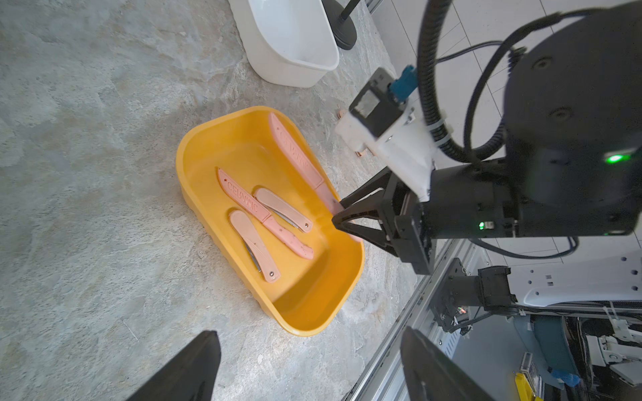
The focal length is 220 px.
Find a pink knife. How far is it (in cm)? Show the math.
Pixel: (230, 187)
Edges: (218, 176), (312, 258)
Span in the image = √((312 - 218)² + (258 - 176)²) = 125 px
Actual span ≈ 16.4 cm
Distance from the camera = focal length · actual span / span in the image = 220 · 16.4 / 125 = 28.9 cm
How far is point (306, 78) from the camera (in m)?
0.38
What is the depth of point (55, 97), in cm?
21.4
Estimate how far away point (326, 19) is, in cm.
39.6
